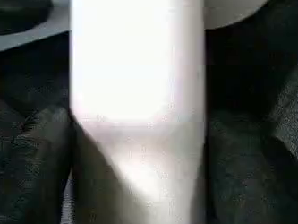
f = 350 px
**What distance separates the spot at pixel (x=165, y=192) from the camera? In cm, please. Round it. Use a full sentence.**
The distance from the camera to the spot at pixel (x=165, y=192) is 9 centimeters.

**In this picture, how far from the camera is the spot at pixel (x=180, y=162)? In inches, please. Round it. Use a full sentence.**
From where the picture was taken, the spot at pixel (x=180, y=162) is about 4 inches away.

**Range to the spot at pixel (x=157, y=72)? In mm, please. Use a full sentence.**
The spot at pixel (x=157, y=72) sits 92 millimeters from the camera.

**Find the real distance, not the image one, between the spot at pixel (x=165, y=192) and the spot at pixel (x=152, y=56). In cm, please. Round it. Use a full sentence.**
The straight-line distance between the spot at pixel (x=165, y=192) and the spot at pixel (x=152, y=56) is 3 centimeters.

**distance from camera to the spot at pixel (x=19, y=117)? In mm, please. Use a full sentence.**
The depth of the spot at pixel (x=19, y=117) is 157 millimeters.

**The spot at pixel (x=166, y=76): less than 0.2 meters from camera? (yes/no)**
Yes

